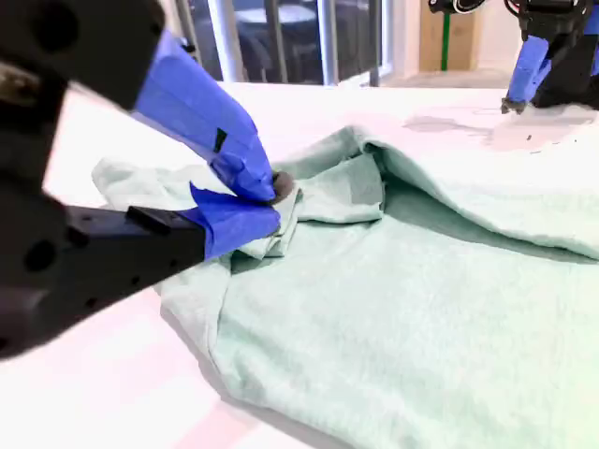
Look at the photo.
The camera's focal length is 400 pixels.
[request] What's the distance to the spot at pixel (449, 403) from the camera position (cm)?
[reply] 16.5 cm
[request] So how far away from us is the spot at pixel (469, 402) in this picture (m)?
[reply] 0.164 m
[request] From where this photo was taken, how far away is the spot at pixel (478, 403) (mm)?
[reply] 164 mm
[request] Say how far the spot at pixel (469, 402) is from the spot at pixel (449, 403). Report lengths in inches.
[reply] 0.3 in
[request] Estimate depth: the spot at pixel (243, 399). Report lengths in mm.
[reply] 175 mm
